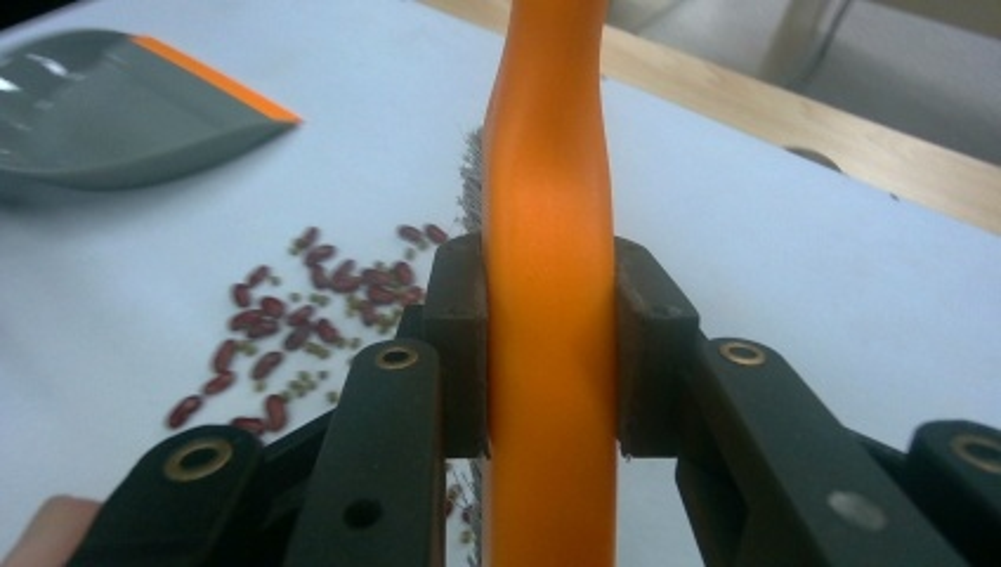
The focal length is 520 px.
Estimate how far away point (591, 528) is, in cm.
7.5
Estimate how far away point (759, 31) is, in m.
1.73
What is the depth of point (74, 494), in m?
0.20
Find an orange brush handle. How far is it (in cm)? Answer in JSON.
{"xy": [546, 192], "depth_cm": 7.3}
